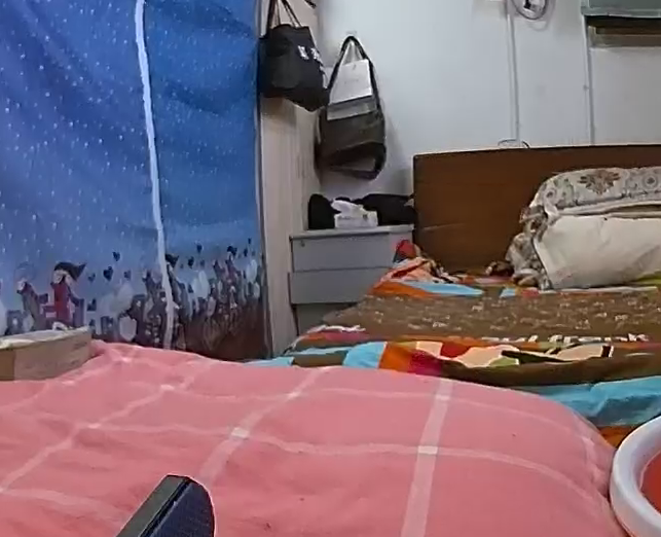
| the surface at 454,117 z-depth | 9 ft |
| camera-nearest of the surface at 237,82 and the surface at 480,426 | The surface at 480,426 |
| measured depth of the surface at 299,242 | 8 ft |
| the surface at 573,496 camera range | 1 ft |
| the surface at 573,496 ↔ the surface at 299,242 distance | 7 ft |
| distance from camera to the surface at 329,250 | 8 ft |
